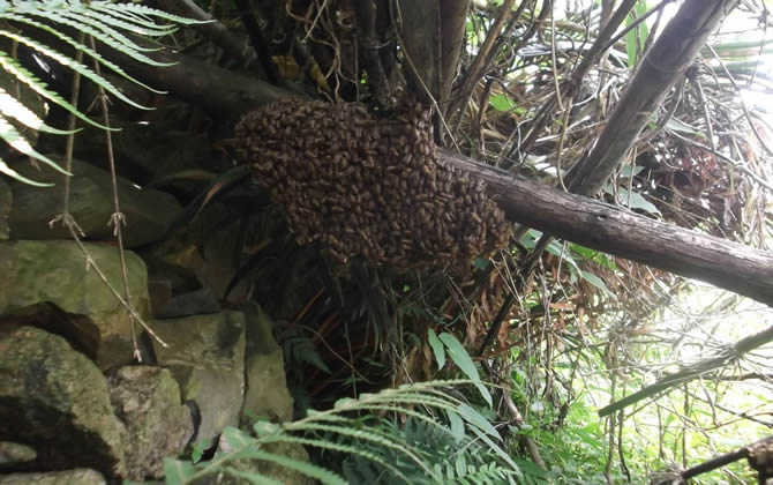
[request] Along the optical axis, what's the offset from the twig at <117, 209> to the rock at <88, 207>? Tell me briefly.
[reply] Close to 18.7 centimetres.
[request] how far away is the point at <94, 313> from the camera in this shot
Tell me briefly.
[reply] Roughly 85.2 centimetres.
[request] The point at <593, 222> — depth? Answer in a sentence.
[reply] It's 88.1 centimetres away.
[request] what depth is the point at <280, 46> at
Answer in a sentence.
[reply] Its depth is about 113.1 centimetres.
[request] depth from camera for the point at <173, 155>
Answer in a sentence.
[reply] The camera is 111.7 centimetres from the point at <173, 155>.
